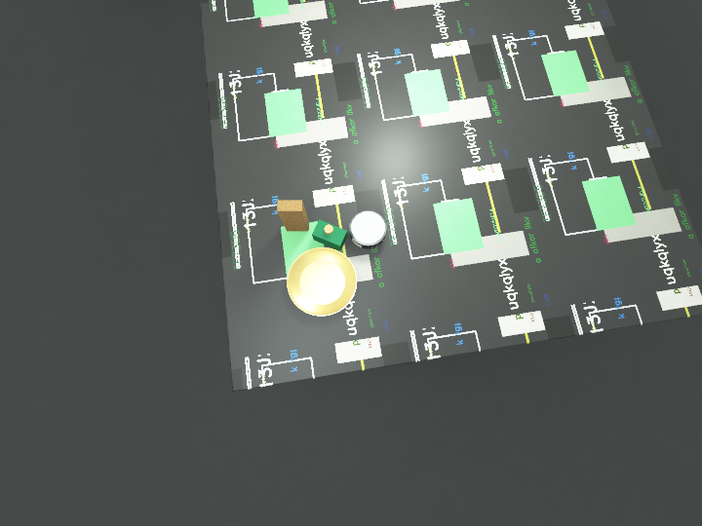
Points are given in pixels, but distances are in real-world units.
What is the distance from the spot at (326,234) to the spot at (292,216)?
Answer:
Roughly 9.0 centimeters.
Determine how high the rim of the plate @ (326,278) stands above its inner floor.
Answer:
Roughly 1.3 centimeters.
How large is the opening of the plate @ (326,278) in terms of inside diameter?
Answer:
Roughly 15.4 centimeters.
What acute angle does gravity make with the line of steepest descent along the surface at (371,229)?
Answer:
Roughly 90 degrees.
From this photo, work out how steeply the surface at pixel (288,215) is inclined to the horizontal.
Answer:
Roughly 89 degrees.
